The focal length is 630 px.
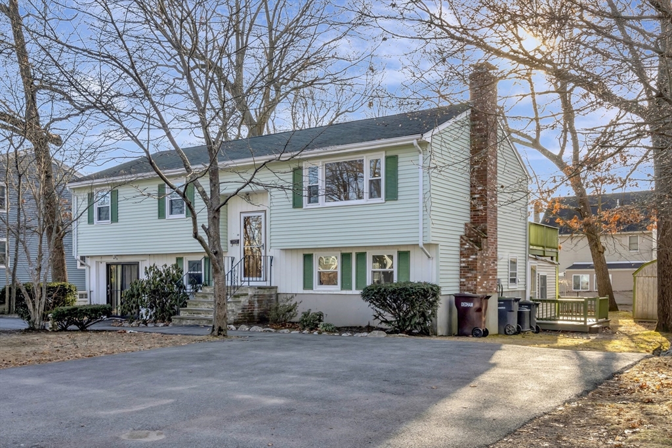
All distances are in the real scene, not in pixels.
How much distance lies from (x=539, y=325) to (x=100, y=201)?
15.8 meters

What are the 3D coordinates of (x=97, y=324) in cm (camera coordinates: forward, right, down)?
(1925, -728, 306)

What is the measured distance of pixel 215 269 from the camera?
555 inches

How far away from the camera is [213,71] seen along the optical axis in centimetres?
1313

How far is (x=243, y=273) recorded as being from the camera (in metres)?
19.9

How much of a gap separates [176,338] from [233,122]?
4838 millimetres

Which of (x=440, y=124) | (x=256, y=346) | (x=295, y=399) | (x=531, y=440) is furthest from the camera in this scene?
(x=440, y=124)

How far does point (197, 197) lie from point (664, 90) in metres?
15.7

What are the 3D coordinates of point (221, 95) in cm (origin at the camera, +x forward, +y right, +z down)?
(1302, -236, -266)

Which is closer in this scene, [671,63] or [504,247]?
[671,63]

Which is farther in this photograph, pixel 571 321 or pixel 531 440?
pixel 571 321

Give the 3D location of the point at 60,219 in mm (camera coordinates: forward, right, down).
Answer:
(16844, -7352, -123)

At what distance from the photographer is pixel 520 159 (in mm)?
21984

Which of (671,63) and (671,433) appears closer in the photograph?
(671,433)

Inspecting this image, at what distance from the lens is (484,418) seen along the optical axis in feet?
21.0

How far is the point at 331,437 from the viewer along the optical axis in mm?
5750

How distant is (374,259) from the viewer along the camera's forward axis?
58.4 ft

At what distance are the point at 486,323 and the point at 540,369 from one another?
306 inches

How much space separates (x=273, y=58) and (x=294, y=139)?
318 inches

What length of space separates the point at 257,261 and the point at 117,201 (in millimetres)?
6379

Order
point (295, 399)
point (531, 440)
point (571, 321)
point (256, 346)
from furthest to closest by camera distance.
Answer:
point (571, 321) > point (256, 346) > point (295, 399) > point (531, 440)

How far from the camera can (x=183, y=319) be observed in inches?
706

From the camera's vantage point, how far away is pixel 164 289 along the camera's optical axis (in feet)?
61.2
